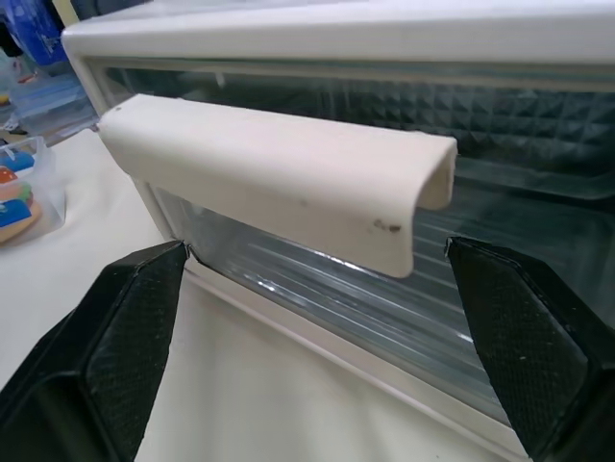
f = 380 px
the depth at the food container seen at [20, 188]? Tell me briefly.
About 399 millimeters.

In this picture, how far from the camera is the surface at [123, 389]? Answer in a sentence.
The surface at [123, 389] sits about 64 millimeters away.

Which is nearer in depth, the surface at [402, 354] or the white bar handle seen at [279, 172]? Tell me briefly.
The white bar handle seen at [279, 172], I think.

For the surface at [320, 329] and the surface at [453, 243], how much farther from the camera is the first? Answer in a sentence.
That's about 109 millimeters.

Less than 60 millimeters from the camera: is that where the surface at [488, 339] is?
no

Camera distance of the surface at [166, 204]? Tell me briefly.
Depth: 230 millimeters.

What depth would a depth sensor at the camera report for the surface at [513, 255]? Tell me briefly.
78 millimeters or so.

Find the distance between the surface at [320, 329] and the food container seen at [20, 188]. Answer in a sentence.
I'd say 375 millimeters.

